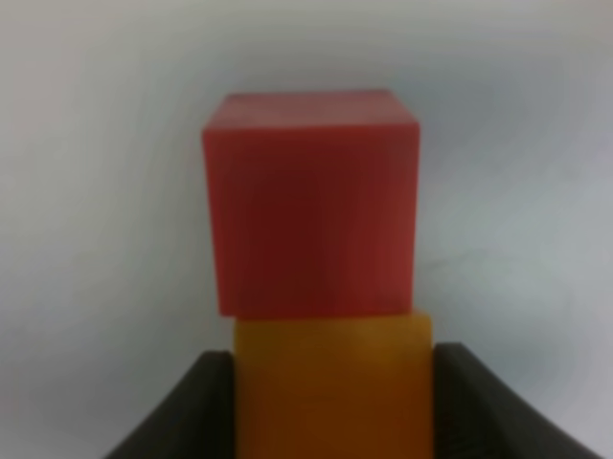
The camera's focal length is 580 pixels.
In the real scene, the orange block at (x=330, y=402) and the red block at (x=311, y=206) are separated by 4 centimetres, point to point.
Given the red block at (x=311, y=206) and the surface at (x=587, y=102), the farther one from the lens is the surface at (x=587, y=102).
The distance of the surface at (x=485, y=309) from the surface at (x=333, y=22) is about 9 centimetres.
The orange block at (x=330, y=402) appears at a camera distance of 12 centimetres.
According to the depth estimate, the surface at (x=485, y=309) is 17 centimetres from the camera.
